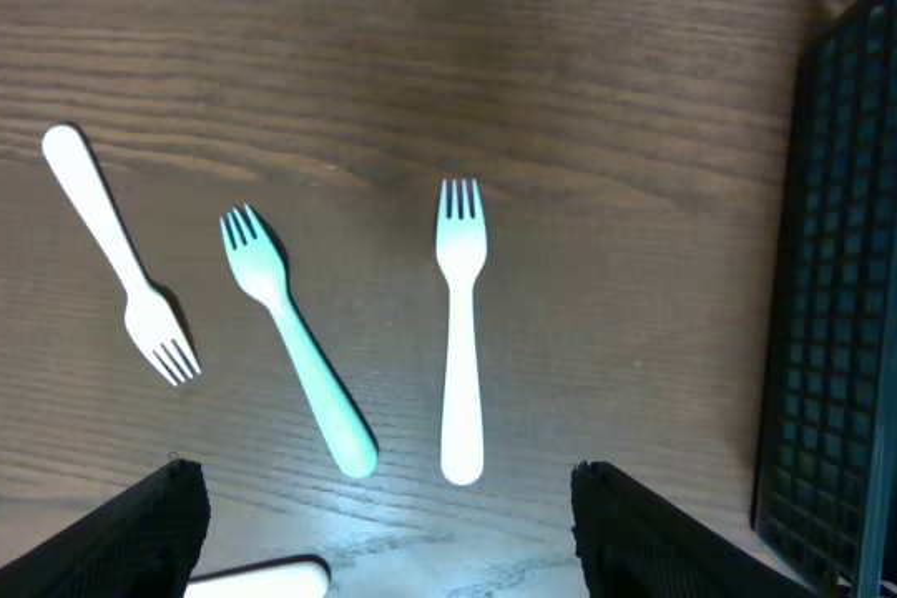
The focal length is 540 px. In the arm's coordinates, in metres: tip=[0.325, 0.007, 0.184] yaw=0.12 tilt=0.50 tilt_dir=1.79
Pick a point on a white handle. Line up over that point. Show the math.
White handle: at (73, 166)
Spot straight below the gripper: (401, 378)
Gap right in the picture ~ -0.184 m
Gap up in the picture ~ 0.114 m
Picture right, in the arm's axes = (cos(yaw), sin(yaw)) = (cos(0.12), sin(0.12)) = (0.993, 0.120)
Picture up, in the arm's axes = (-sin(yaw), cos(yaw)) = (-0.120, 0.993)
Move = gap right * picture right + gap up * picture up = -0.184 * (0.993, 0.120) + 0.114 * (-0.120, 0.993) = (-0.196, 0.091) m
Goal = tip + move = (0.325, 0.007) + (-0.196, 0.091) = (0.129, 0.098) m
Distance to move = sqrt((-0.196)**2 + 0.091**2) = 0.216 m
Already lined up (within 0.02 m)? 0.216 >= 0.02, so no
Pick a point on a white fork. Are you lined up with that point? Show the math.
White fork: at (462, 218)
Spot straight below the gripper: (401, 378)
Gap right in the picture ~ 0.031 m
Gap up in the picture ~ 0.084 m
Picture right, in the arm's axes = (cos(yaw), sin(yaw)) = (cos(0.12), sin(0.12)) = (0.993, 0.120)
Picture up, in the arm's axes = (-sin(yaw), cos(yaw)) = (-0.120, 0.993)
Move = gap right * picture right + gap up * picture up = 0.031 * (0.993, 0.120) + 0.084 * (-0.120, 0.993) = (0.021, 0.087) m
Goal = tip + move = (0.325, 0.007) + (0.021, 0.087) = (0.346, 0.094) m
Distance to move = sqrt(0.021**2 + 0.087**2) = 0.089 m
Lined up (within 0.02 m)? 0.089 >= 0.02, so no
